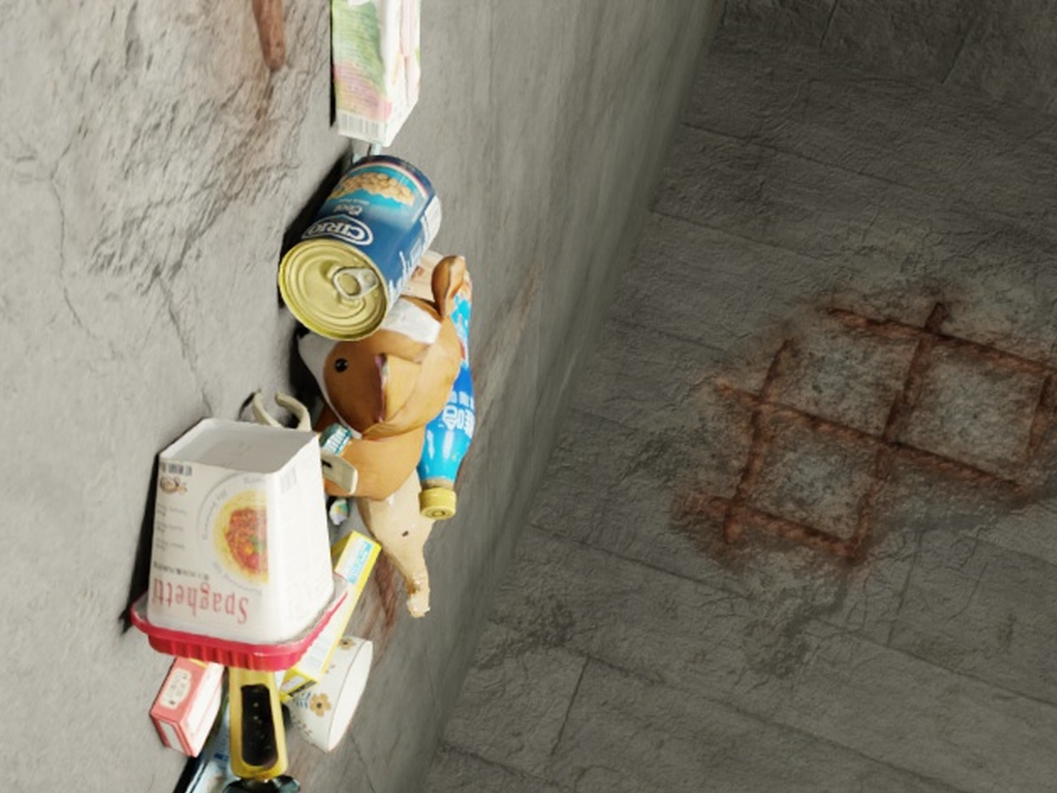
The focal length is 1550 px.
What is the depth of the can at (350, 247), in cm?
101.7
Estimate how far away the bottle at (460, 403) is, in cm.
128.1
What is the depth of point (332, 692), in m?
1.437
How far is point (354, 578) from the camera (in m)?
1.317
